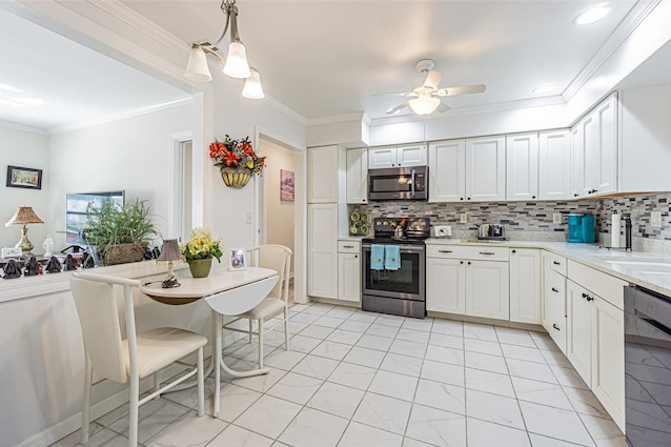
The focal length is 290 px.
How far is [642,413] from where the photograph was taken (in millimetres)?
1308

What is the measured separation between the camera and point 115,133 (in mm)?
3858

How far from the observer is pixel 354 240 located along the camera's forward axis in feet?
12.5

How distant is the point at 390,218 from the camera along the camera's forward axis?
4075 mm

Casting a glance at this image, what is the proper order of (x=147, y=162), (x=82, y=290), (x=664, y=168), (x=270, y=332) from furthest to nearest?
1. (x=147, y=162)
2. (x=270, y=332)
3. (x=664, y=168)
4. (x=82, y=290)

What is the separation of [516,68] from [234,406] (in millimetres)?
3461

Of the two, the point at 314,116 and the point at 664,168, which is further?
the point at 314,116

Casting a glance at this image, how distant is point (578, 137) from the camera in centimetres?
289

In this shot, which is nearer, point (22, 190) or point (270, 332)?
point (270, 332)

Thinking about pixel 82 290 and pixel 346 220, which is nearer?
pixel 82 290

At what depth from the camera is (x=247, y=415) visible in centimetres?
177

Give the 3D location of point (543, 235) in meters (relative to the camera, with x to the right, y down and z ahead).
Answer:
(2.47, 0.14, 3.48)

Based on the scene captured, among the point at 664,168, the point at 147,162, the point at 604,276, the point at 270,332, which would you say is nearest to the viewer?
the point at 604,276

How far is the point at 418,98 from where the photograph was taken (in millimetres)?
2524

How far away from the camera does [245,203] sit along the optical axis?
9.15 feet

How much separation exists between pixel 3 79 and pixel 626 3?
5100 mm

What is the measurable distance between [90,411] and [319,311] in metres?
2.36

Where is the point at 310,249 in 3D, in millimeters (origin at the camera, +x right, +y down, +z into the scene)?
(-346, 367, 4062)

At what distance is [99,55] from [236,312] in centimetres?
241

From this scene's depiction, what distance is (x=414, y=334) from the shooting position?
9.80 ft

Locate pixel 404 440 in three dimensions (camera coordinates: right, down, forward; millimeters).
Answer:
(370, 1167, 1570)

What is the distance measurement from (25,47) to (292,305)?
3549 millimetres

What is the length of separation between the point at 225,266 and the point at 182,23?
1.84 metres
